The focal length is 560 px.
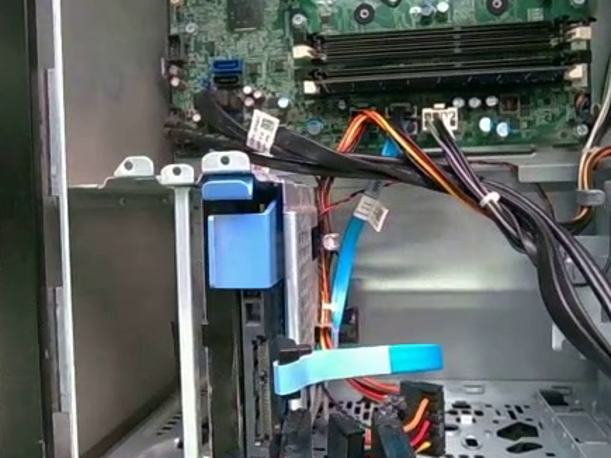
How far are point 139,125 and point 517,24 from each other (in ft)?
0.71

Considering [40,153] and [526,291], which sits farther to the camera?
[526,291]

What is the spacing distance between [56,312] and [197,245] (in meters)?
0.05

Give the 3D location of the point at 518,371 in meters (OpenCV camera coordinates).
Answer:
(0.129, 0.086, 0.336)

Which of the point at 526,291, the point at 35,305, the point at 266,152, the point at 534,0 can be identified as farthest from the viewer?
the point at 526,291

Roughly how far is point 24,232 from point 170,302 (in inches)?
6.36

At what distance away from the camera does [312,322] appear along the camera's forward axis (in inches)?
9.60

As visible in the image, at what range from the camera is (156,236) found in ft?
1.07

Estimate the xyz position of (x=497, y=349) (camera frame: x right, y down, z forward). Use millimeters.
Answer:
(117, 73, 337)

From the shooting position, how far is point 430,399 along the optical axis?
7.60 inches

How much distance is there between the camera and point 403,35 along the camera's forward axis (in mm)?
313

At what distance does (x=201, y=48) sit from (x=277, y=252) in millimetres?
187

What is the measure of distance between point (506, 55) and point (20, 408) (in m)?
0.29

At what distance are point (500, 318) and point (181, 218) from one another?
21.9 centimetres

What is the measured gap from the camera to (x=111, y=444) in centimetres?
25.2

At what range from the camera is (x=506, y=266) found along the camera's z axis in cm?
33.4

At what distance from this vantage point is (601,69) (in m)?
0.31

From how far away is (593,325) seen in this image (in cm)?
21.3

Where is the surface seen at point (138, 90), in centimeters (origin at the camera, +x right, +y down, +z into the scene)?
(-9.0, -7.5, 29.9)

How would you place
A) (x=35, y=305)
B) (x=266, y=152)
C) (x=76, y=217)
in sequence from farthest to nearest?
(x=266, y=152)
(x=76, y=217)
(x=35, y=305)

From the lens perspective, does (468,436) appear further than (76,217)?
Yes

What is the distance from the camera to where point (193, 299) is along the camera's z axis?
0.665 feet

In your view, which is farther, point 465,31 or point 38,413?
point 465,31
